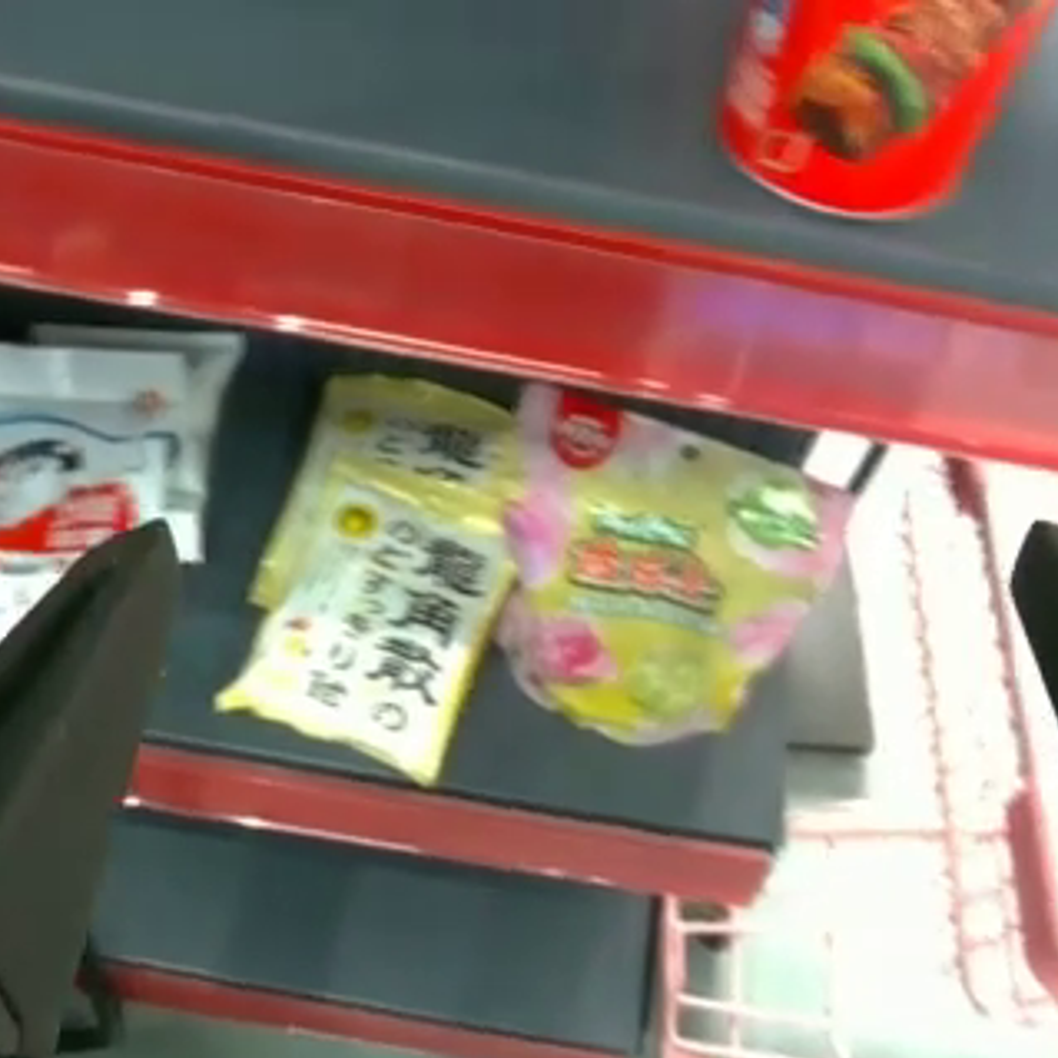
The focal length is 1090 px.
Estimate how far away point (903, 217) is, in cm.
27.1
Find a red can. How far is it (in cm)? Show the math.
Location: (867, 84)
Edge pixels: (724, 109), (996, 109)
Size in the image = 996 − 724 = 272 px
Physical size ≈ 6.3 cm
Depth = focal length × physical size ÷ size in the image = 1090 × 6.3 ÷ 272 = 25.2 cm
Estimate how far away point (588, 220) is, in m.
0.266
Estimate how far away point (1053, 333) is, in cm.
27.0
